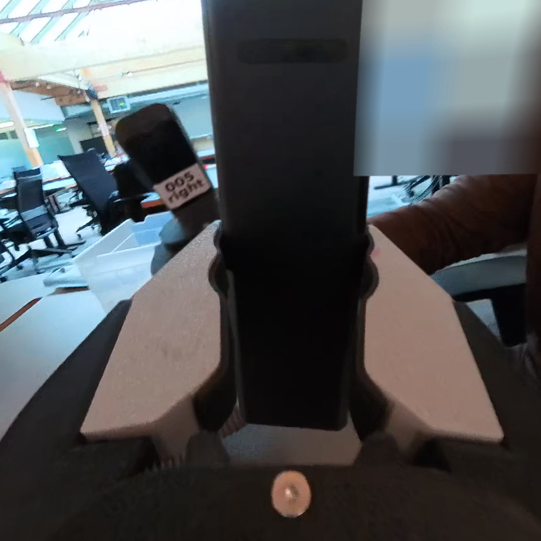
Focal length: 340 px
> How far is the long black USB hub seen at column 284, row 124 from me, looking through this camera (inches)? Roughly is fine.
4
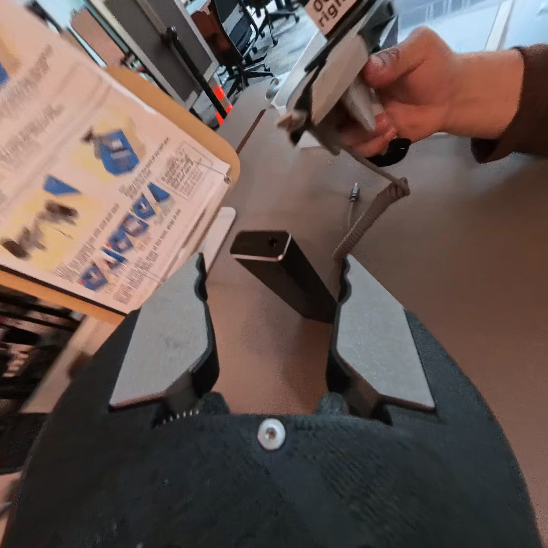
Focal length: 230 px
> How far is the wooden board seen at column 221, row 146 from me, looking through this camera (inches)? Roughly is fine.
16
